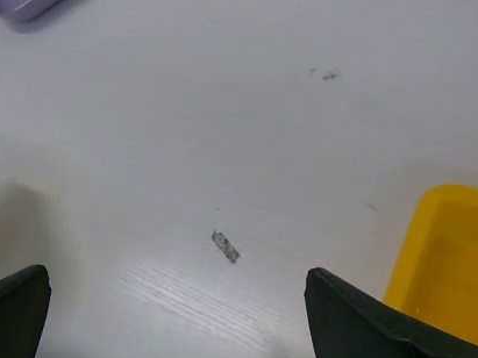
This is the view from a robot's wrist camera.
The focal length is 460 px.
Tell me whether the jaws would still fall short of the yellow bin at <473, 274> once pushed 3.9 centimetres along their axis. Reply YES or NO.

YES

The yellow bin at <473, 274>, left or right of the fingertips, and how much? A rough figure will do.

19 centimetres right or so.

